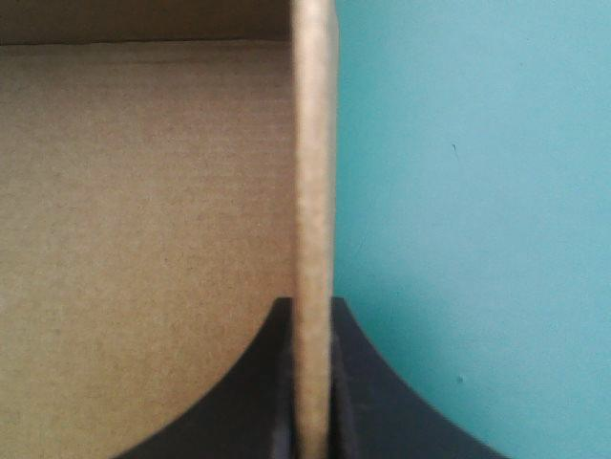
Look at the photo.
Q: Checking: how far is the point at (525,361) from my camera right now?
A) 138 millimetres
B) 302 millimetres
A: B
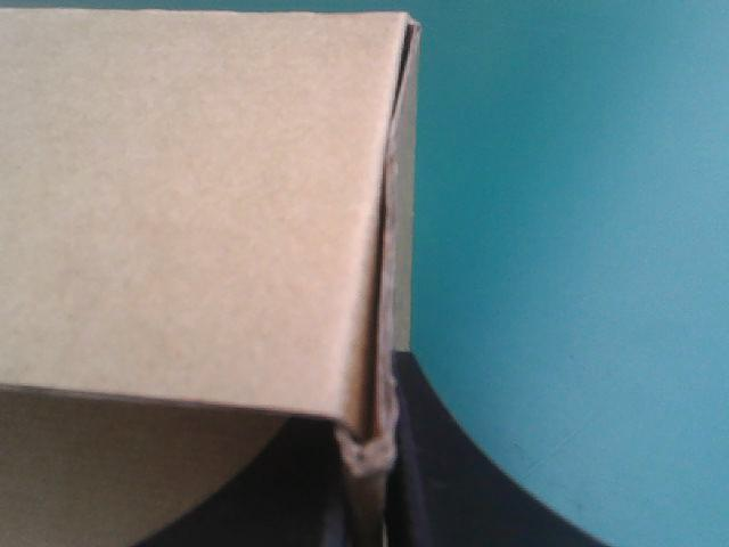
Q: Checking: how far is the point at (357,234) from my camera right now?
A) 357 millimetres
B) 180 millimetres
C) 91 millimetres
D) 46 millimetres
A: C
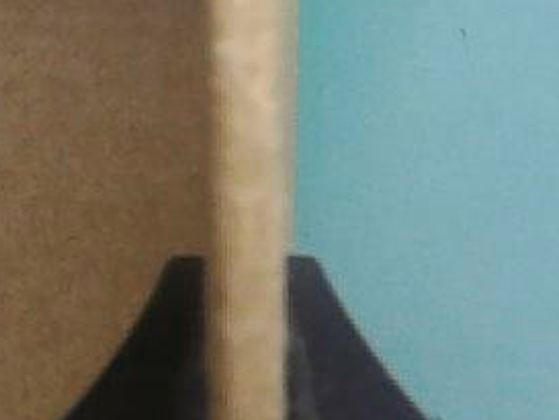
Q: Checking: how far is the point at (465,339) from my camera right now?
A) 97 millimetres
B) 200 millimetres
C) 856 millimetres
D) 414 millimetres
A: D
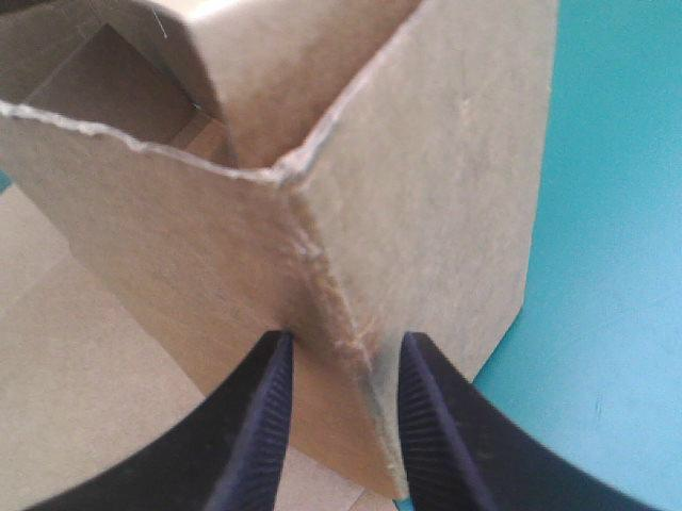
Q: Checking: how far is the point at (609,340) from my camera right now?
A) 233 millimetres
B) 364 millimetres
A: A
